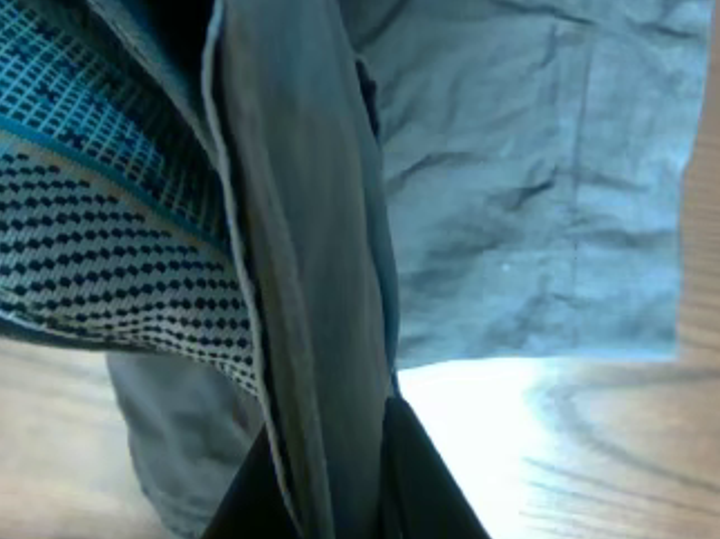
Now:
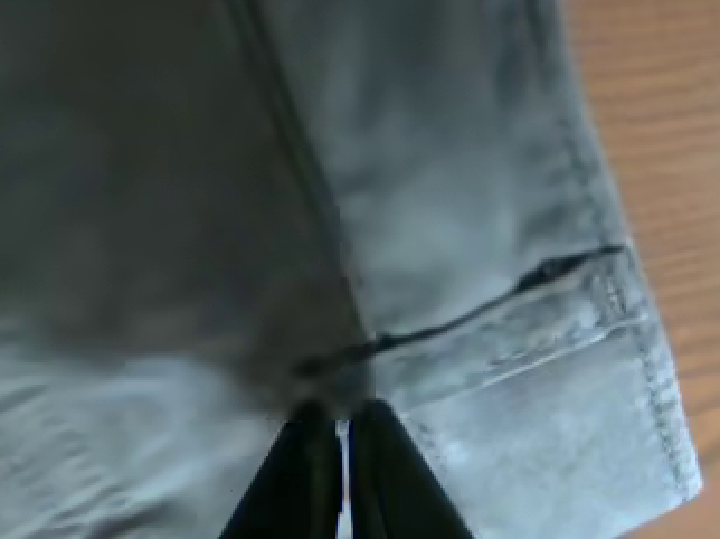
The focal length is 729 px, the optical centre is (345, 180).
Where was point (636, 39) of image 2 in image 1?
out of view
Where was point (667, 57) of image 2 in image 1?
out of view
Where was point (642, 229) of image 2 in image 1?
out of view
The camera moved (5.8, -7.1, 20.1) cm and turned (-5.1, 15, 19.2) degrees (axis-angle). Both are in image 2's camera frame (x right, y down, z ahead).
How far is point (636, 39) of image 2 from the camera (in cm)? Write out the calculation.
Same point in image 1: out of view, so can't triangulate
Estimated depth ≈ 14.1 cm
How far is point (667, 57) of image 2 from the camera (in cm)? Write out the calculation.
Same point in image 1: out of view, so can't triangulate
Estimated depth ≈ 14.5 cm
